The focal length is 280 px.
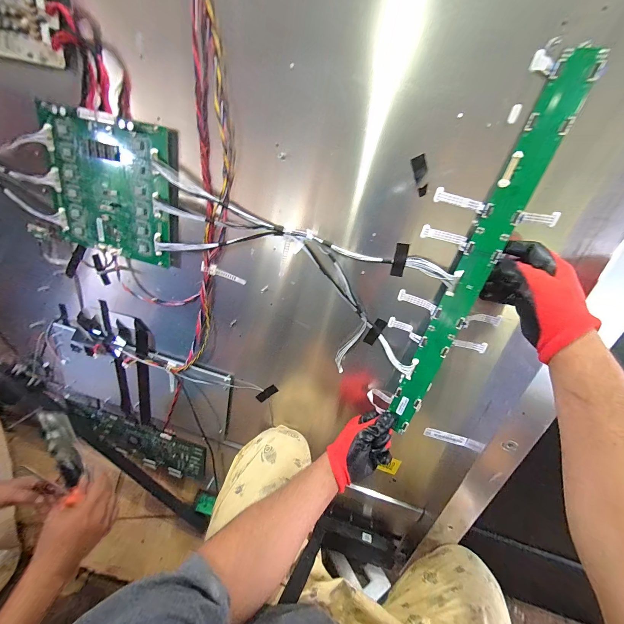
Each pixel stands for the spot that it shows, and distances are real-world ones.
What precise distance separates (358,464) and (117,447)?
0.656 metres

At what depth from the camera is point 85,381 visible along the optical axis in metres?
0.669

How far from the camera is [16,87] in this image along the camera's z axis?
0.865 m

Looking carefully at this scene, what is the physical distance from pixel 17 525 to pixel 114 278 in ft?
2.204

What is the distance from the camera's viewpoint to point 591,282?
34.2 centimetres

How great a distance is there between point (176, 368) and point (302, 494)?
1.140 feet

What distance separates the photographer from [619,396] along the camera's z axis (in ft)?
0.831

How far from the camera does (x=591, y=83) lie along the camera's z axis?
0.291 m

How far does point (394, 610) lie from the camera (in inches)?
18.72

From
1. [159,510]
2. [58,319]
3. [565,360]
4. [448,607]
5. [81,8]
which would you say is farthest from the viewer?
[159,510]

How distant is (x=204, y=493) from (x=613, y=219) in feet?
3.152

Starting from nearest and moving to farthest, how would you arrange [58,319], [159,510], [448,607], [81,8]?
1. [81,8]
2. [448,607]
3. [58,319]
4. [159,510]

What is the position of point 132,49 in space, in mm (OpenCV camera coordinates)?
(-259, -378, 400)

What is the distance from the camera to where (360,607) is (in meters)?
0.430

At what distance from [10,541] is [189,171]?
3.109ft

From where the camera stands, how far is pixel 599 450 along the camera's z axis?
252mm

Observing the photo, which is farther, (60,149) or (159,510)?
(159,510)

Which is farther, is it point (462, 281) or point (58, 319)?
point (58, 319)

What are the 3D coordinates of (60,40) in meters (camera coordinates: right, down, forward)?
(-0.361, -0.390, 0.398)

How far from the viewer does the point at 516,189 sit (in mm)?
341

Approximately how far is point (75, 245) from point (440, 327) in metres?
0.674

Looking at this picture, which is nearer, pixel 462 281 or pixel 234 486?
pixel 462 281

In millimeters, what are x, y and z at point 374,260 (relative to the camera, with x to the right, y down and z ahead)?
(95, -80, 424)
